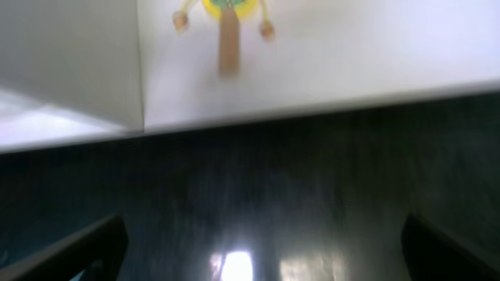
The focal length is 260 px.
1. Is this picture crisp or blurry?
blurry
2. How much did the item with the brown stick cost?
can't tell from the photo
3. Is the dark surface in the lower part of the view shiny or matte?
shiny, with reflections
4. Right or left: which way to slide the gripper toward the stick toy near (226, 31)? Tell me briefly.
I'm going with left.
